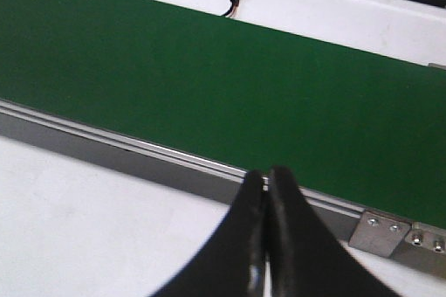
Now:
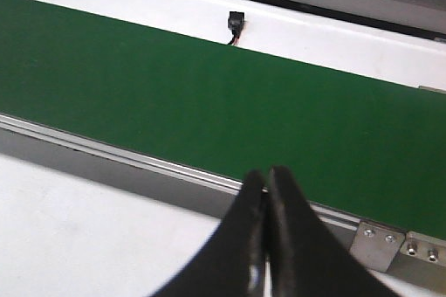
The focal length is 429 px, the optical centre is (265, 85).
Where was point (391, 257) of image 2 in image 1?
[395, 244]
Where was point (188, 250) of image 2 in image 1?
[186, 233]
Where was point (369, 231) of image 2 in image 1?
[373, 221]
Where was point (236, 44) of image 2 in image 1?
[235, 13]
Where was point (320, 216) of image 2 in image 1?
[323, 204]
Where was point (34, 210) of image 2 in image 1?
[26, 192]
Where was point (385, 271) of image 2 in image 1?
[388, 256]
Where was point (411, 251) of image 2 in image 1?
[416, 241]
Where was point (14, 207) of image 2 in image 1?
[6, 189]
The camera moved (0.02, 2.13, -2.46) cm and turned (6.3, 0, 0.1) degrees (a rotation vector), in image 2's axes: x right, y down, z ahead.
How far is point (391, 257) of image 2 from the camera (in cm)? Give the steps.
Same point in image 1: (395, 244)
Lens distortion: small
Corrected for the turn = (395, 244) rotated by (-6.3, 0, -0.1) degrees = (402, 300)
Shift in y = 300 - 257 = 43 px
Pixels from centre = 300 - 85 = 215 px
Depth = (focal length * move down - pixels from centre * move ahead) / shift = (429 * 2.13 - 215 * (-2.46)) / 43 = (913.77 - (-528.9)) / 43 = 1442.67 / 43 = 33.6 cm
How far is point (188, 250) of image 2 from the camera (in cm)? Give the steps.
Same point in image 1: (186, 233)
Lens distortion: small
Corrected for the turn = (186, 233) rotated by (-6.3, 0, -0.1) degrees = (183, 288)
Shift in y = 288 - 250 = 38 px
Pixels from centre = 288 - 85 = 203 px
Depth = (focal length * move down - pixels from centre * move ahead) / shift = (429 * 2.13 - 203 * (-2.46)) / 38 = (913.77 - (-499.38)) / 38 = 1413.15 / 38 = 37.2 cm
